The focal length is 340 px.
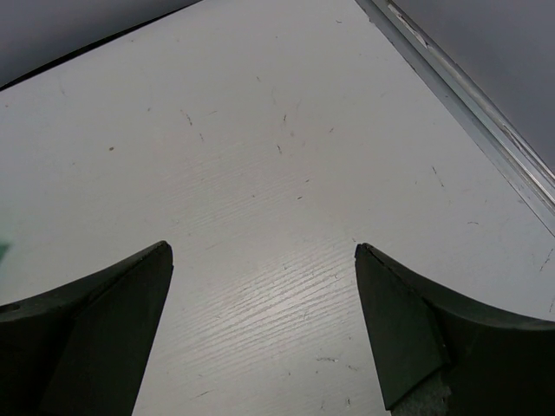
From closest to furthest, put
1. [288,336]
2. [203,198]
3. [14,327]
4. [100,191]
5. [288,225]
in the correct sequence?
[14,327] < [288,336] < [288,225] < [203,198] < [100,191]

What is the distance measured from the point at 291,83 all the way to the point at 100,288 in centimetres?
39.5

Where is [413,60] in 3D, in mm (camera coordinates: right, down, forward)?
(178, -201, 442)

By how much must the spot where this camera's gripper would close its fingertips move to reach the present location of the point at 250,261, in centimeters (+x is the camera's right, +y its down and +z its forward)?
(-2.2, 3.3, 19.9)

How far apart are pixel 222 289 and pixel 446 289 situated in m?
0.273

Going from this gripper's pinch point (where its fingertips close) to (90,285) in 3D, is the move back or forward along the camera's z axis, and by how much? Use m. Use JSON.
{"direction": "back", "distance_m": 0.055}

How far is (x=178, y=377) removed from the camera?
12.41 inches

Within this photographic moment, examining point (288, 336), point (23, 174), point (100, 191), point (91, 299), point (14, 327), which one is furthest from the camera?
point (23, 174)

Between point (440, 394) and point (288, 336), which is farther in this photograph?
point (288, 336)

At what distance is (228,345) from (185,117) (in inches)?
11.45

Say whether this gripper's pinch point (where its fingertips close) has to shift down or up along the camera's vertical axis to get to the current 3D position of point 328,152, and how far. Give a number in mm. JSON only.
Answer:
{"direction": "up", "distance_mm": 84}

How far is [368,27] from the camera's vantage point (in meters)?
0.449

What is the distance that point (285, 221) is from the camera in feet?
1.175

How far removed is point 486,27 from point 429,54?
0.273 ft

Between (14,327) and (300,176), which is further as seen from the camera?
(300,176)

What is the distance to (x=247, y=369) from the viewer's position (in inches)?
12.07

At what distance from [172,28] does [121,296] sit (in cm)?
54.3

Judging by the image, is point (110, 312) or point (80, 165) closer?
point (110, 312)

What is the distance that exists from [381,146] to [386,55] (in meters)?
0.137

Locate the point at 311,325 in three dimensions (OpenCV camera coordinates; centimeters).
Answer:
(3.1, 10.3, 31.1)

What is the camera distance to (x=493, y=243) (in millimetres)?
308

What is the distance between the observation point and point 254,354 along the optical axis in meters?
0.311

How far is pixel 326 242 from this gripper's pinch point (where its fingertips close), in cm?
19.9

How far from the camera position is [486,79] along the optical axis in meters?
0.402

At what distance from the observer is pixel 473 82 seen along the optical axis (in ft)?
1.382

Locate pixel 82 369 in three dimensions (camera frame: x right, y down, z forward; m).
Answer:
(-0.048, 0.038, 0.082)

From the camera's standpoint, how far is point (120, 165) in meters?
0.434
